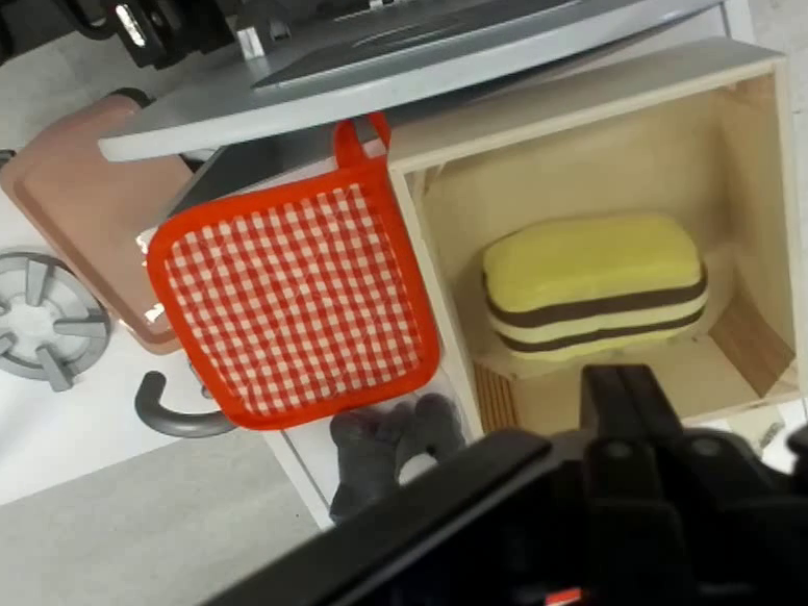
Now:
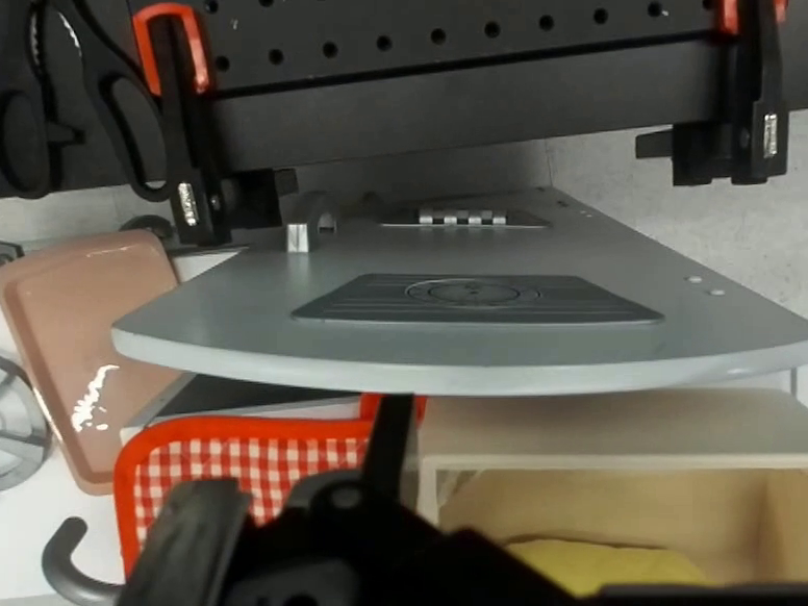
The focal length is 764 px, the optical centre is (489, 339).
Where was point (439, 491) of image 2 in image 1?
[413, 194]
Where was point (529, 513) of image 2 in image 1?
[509, 211]
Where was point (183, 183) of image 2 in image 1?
[119, 6]
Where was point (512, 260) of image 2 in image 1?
[458, 5]
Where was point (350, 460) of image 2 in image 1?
[343, 209]
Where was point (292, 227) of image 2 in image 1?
[241, 34]
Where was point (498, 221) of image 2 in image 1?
out of view
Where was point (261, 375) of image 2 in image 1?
[233, 138]
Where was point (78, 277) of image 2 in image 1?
[74, 158]
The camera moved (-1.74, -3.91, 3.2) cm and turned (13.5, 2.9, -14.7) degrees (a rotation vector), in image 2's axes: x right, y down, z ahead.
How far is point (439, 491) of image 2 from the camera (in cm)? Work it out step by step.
Match in image 1: (413, 194)
Lens distortion: small
With the camera's turn undone = (413, 194) rotated by (-13.5, -2.9, 14.7) degrees = (392, 354)
Shift in y = 354 - 491 = -137 px
Pixels from centre = 354 - 339 = 15 px
Depth = (focal length * move down - pixels from centre * move ahead) / shift = (764 * (-3.91) - 15 * 3.2) / (-137) = (-2987.24 - 48) / (-137) = -3035.24 / (-137) = 22.2 cm
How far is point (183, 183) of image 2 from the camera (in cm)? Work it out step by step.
Match in image 1: (119, 6)
Lens distortion: small
With the camera's turn undone = (119, 6) rotated by (-13.5, -2.9, 14.7) degrees = (173, 117)
Shift in y = 117 - 183 = -66 px
Pixels from centre = 117 - 339 = -222 px
Depth = (focal length * move down - pixels from centre * move ahead) / shift = (764 * (-3.91) - (-222) * 3.2) / (-66) = (-2987.24 - (-710.4)) / (-66) = -2276.84 / (-66) = 34.5 cm
